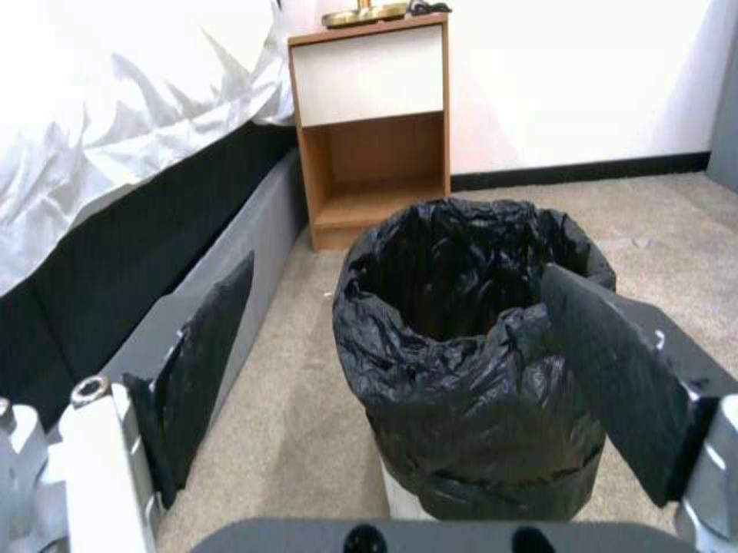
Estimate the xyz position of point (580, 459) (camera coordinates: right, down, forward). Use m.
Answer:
(0.168, 0.110, 0.297)

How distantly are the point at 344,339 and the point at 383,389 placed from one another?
0.173 feet

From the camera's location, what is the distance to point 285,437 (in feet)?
2.027

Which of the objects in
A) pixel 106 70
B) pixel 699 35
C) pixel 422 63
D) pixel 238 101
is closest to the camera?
pixel 106 70

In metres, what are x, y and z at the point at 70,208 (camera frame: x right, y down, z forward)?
(-0.307, -0.051, 0.382)

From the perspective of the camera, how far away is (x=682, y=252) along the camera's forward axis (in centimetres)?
89.0

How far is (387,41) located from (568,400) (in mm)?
787

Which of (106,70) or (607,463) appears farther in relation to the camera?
(607,463)

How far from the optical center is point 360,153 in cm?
130.2

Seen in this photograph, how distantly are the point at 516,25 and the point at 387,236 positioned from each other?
945 mm

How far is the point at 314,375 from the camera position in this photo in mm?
721

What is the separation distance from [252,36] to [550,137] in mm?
990

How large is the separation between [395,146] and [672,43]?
0.837 metres

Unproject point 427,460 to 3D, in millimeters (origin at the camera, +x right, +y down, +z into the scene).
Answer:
(46, 111, 298)

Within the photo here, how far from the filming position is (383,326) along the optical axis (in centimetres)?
30.8

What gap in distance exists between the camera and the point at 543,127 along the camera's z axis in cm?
122.1

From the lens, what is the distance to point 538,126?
122.0 centimetres

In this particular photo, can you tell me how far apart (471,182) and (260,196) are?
73.9 cm

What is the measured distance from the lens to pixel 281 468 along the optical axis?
57.3cm

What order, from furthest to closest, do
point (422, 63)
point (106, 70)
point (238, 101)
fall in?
point (422, 63) → point (238, 101) → point (106, 70)

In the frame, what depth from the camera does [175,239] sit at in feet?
2.049

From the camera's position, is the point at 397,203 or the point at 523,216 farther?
the point at 397,203

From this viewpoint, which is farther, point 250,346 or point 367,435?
point 250,346
